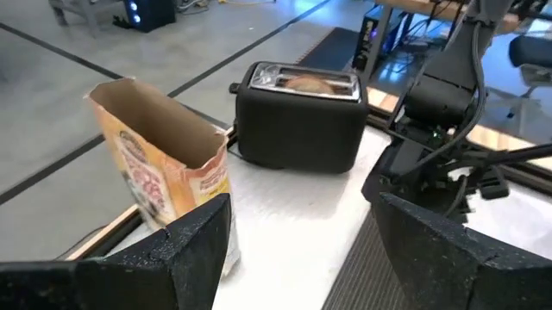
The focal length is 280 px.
Input: Would the pale bagel near 302,83 remain out ahead of the end effector after it moves 70 cm forward?
Output: No.
